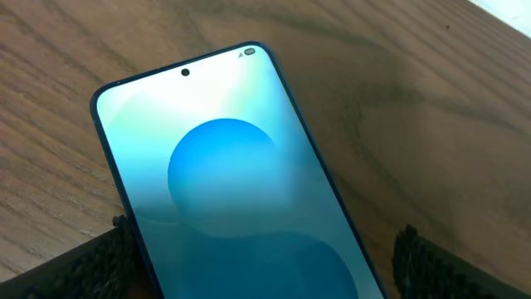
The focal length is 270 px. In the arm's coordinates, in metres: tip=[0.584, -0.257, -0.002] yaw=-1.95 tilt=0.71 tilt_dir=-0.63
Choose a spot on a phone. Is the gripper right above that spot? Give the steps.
Phone: pixel (224, 174)
Going straight down, the gripper lands at: (264, 245)
Offset right in the picture ≈ -0.015 m
Offset up in the picture ≈ 0.024 m
Picture right, in the arm's axes = (cos(yaw), sin(yaw)) = (cos(-1.95), sin(-1.95)) = (-0.370, -0.929)
Picture up, in the arm's axes = (-sin(yaw), cos(yaw)) = (0.929, -0.370)
Move = offset right × picture right + offset up × picture up = -0.015 × (-0.370, -0.929) + 0.024 × (0.929, -0.370) = (0.028, 0.005) m
Goal = tip + move = (0.584, -0.257) + (0.028, 0.005) = (0.612, -0.252) m
Distance to move = √(0.028² + 0.005²) = 0.028 m
Lined up (within 0.02 m)? 0.028 ≥ 0.02, so no
